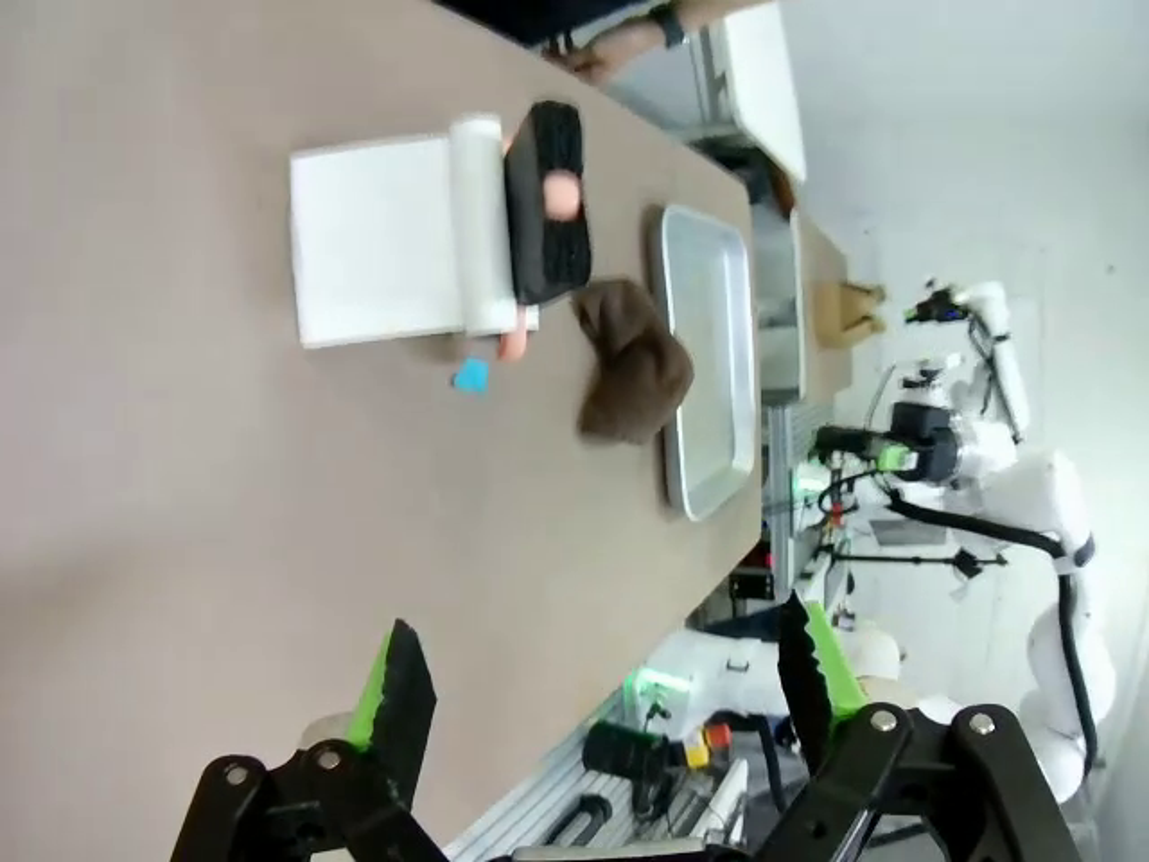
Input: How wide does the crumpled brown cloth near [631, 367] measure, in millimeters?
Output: It's about 87 millimeters across.
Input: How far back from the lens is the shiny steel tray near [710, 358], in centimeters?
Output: Around 83.4 centimeters.
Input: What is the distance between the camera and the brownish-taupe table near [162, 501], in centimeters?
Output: It's about 24.0 centimeters away.
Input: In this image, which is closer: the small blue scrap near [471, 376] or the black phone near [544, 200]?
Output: That's the black phone.
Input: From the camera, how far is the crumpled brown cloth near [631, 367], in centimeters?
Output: Depth: 56.1 centimeters.
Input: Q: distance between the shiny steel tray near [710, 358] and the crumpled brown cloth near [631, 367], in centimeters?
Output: Close to 30.5 centimeters.
